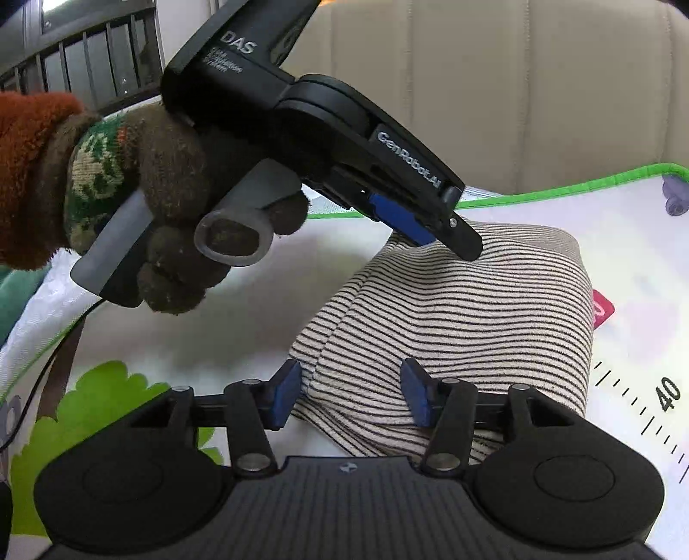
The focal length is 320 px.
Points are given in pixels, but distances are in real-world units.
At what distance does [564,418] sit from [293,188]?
13.0 centimetres

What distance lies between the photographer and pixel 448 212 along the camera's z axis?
5.06 inches

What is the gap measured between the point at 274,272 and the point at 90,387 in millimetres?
201

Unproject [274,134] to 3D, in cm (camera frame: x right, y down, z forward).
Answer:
(-2.8, -6.0, 10.8)

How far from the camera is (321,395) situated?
12.7cm

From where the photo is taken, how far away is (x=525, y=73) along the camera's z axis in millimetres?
275

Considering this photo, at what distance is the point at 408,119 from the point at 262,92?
41.6 centimetres

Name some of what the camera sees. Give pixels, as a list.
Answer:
- thin cable (48, 363)
- mat (637, 224)

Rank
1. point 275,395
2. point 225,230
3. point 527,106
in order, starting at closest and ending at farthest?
point 275,395 < point 225,230 < point 527,106

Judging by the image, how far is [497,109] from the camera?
331mm

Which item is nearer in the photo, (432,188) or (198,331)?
(432,188)

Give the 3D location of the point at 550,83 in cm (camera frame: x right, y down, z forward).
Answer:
(24.1, -24.9, 25.9)

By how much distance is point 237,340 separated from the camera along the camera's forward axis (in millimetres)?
226

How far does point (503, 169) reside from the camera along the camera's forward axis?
14.54 inches

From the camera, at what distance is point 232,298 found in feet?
0.857

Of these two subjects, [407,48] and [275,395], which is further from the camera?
[407,48]

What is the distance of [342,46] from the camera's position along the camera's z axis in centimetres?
44.3

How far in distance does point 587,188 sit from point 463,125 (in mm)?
197
